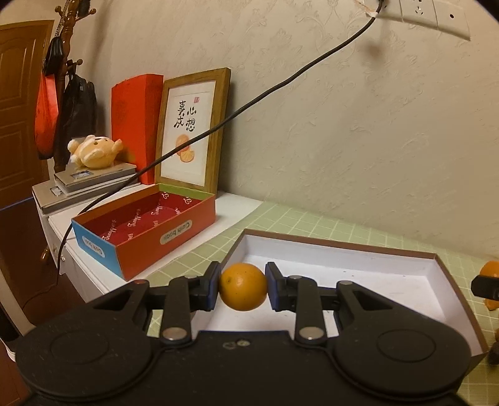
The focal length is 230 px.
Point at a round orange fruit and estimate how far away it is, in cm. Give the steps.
Location: (242, 286)
Opposite edges: (243, 262), (243, 311)
Size in the image = 311 - 262 = 49 px
Actual size ≈ 3.0 cm
Distance from the camera = focal length * actual size / size in the image = 230 * 3.0 / 49 = 14.1 cm
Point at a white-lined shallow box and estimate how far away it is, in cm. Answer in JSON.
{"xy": [405, 283], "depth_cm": 29.0}
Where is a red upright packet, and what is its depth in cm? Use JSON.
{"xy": [136, 125], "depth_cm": 65.9}
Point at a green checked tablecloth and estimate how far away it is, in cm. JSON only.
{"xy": [312, 225], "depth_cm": 46.3}
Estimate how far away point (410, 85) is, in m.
0.337
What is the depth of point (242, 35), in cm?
48.6
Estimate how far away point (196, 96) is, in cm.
56.9
